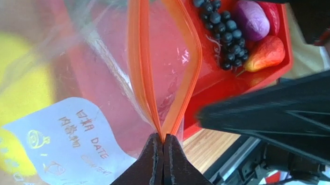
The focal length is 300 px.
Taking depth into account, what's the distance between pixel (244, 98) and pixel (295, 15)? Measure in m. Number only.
0.104
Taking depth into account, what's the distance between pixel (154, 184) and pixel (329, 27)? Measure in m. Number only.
0.146
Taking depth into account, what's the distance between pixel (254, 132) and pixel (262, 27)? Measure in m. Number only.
0.428
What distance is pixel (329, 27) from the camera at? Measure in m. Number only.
0.175
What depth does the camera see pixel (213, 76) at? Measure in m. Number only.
0.539
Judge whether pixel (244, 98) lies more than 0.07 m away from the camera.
yes
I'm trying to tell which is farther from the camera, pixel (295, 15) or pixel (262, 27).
pixel (262, 27)
